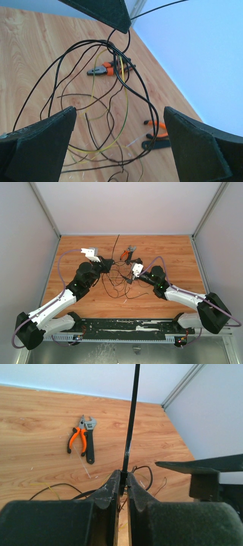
<question>Looking at this photo, what's the depth of the point at (67, 497) (cm)? Digits only.</question>
<answer>36.5</answer>
<question>Looking at this photo, what's the depth of the point at (151, 410) (cm)? Digits only.</question>
<answer>77.9</answer>
<question>Looking at this photo, what's the depth of the point at (84, 454) (cm)? Digits only.</question>
<answer>44.1</answer>
<question>Looking at this photo, what's the depth of the point at (52, 442) (cm)? Digits only.</question>
<answer>42.3</answer>
<question>Looking at this photo, what's the depth of the point at (96, 373) (cm)? Digits only.</question>
<answer>55.8</answer>
<question>Looking at this photo, what's the depth of the point at (116, 480) (cm)? Digits only.</question>
<answer>11.5</answer>
<question>Measure the straight-line distance from the point at (116, 480) to the point at (52, 442). (in cm) Digits only.</question>
<answer>37.1</answer>
<question>What distance is the point at (105, 452) from the camera at (cm)? Digits only.</question>
<answer>49.2</answer>
